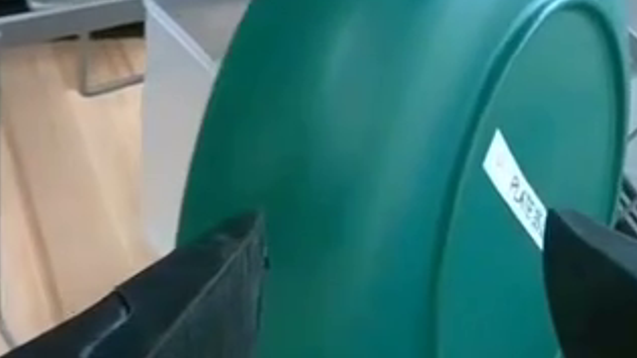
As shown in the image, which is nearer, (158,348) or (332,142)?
(158,348)

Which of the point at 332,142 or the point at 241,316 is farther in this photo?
the point at 332,142

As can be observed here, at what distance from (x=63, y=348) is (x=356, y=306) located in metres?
0.080

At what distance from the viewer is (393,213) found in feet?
0.447

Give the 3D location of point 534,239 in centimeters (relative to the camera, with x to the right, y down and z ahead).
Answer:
(6.8, 1.9, 20.4)

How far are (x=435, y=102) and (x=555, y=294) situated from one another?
2.04 inches

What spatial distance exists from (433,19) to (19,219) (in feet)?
0.715

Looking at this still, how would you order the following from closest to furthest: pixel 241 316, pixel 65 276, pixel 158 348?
pixel 158 348, pixel 241 316, pixel 65 276

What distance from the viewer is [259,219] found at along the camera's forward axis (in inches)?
3.99

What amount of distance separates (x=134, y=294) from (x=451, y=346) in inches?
4.38

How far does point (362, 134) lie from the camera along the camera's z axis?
13.1 centimetres

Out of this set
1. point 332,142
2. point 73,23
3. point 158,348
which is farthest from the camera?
point 73,23

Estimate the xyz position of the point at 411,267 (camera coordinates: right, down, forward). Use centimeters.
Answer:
(2.0, 1.9, 14.1)

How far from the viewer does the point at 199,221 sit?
0.435 feet

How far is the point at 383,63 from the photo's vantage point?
0.431 feet

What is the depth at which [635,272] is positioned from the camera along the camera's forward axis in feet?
0.258

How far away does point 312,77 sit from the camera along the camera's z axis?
5.05 inches

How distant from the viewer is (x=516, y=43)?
157 mm

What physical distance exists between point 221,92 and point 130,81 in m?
0.238

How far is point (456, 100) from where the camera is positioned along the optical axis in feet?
0.464

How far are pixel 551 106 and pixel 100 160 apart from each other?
0.698 feet

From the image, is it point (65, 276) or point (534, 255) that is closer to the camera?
point (534, 255)

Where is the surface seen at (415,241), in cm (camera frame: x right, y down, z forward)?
(2.1, 1.3, 14.1)
